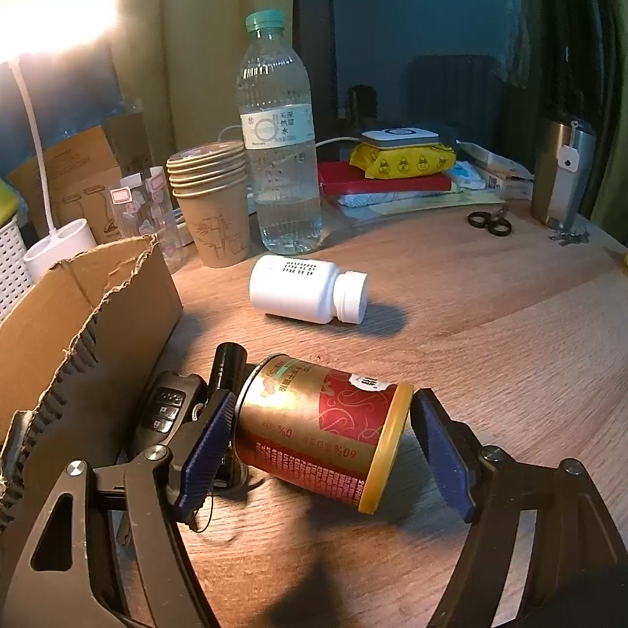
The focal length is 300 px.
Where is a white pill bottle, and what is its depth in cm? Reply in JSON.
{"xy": [312, 291], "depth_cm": 18.7}
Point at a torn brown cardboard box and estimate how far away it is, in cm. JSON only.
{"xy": [87, 335], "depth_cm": 11.1}
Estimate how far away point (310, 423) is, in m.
0.098
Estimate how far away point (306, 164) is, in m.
0.236
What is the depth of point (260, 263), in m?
0.201
